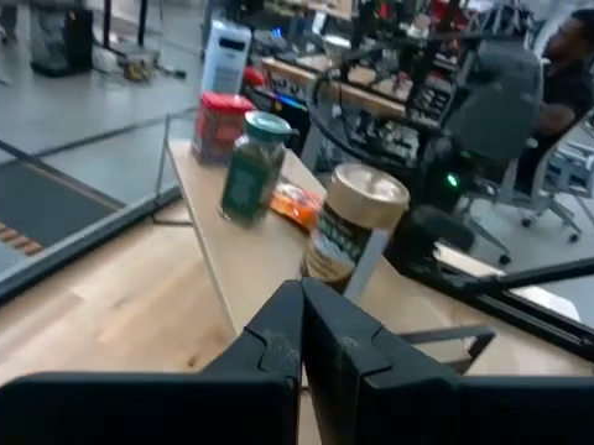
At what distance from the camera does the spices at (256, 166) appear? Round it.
0.38 m

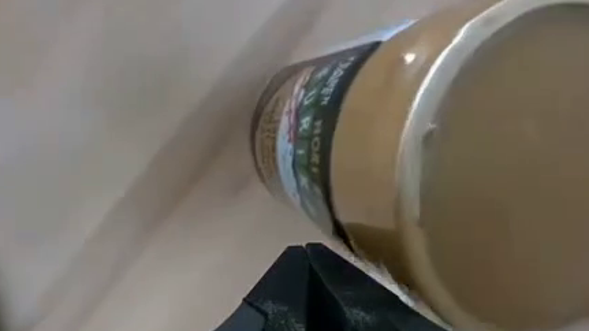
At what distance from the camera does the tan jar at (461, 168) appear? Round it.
0.08 m

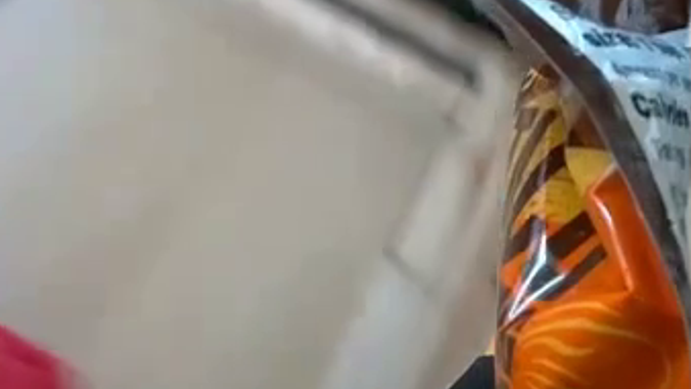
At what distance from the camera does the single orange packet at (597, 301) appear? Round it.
0.06 m

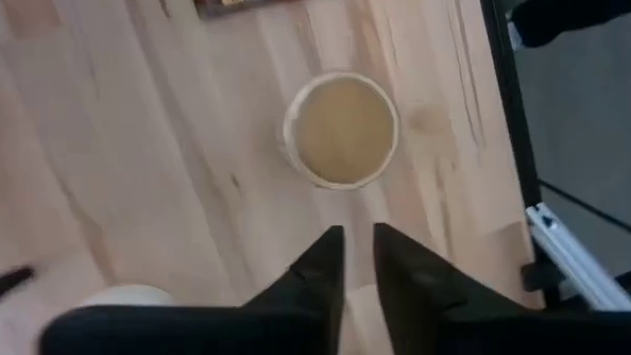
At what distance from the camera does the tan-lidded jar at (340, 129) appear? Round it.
0.17 m

